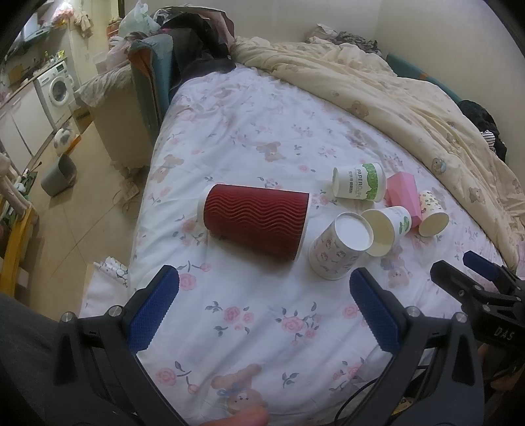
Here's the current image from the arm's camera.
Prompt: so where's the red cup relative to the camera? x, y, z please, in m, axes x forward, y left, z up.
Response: (0.220, 0.010, -0.017)

